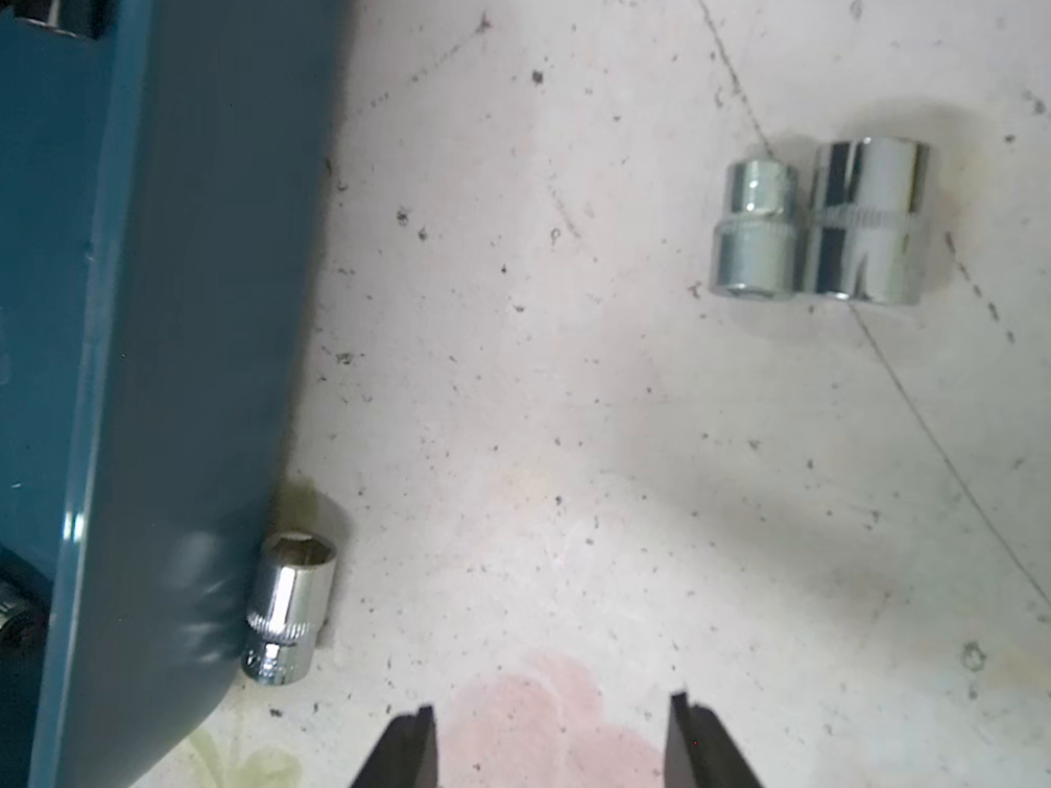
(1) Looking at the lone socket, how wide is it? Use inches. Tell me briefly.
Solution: For the lone socket, the width is 0.7 inches.
